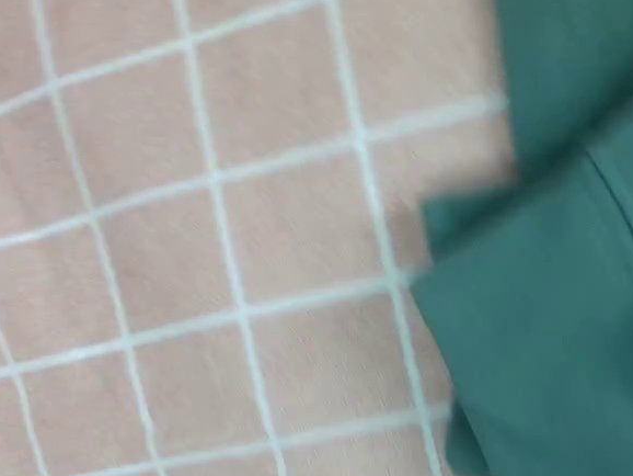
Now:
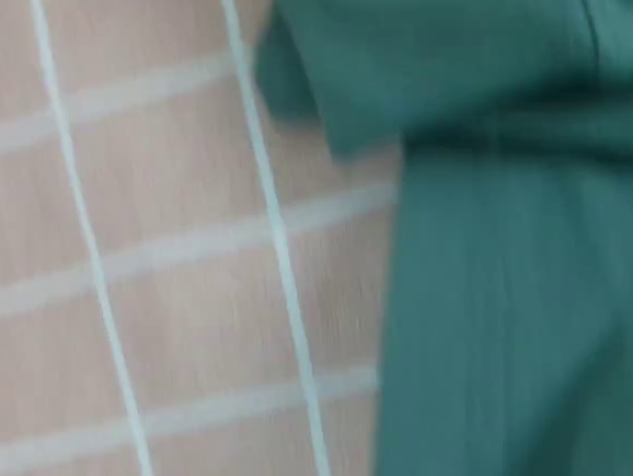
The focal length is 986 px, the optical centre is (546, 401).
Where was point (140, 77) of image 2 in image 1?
[340, 422]
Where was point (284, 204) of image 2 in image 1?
out of view
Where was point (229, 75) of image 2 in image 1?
[414, 424]
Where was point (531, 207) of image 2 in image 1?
out of view
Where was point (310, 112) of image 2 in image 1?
out of view
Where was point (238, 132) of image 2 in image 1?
[423, 475]
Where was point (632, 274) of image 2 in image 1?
out of view
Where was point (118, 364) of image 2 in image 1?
out of view
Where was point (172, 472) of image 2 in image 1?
out of view
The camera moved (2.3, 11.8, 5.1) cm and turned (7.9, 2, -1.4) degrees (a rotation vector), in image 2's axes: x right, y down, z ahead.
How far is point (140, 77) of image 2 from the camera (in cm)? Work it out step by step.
In image 1: (340, 422)
Lens distortion: small
Without the rotation = (340, 422) rotated by (-7.9, -2, 1.4) degrees = (299, 554)
Disparity in y = 554 - 77 = 477 px
Pixels from centre = 554 - 401 = 153 px
Depth = (focal length * move down - pixels from centre * move ahead) / disparity = (986 * 11.8 - 153 * 5.1) / 477 = (11634.8 - 780.3) / 477 = 10854.5 / 477 = 22.8 cm
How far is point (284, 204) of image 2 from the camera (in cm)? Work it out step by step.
In image 1: out of view, so can't triangulate
Depth ~ 21.9 cm
